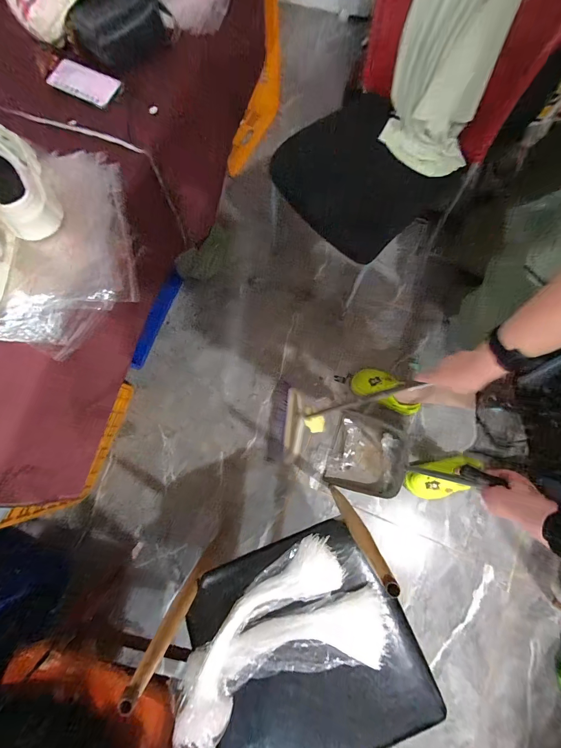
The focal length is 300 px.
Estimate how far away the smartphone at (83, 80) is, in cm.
64.0
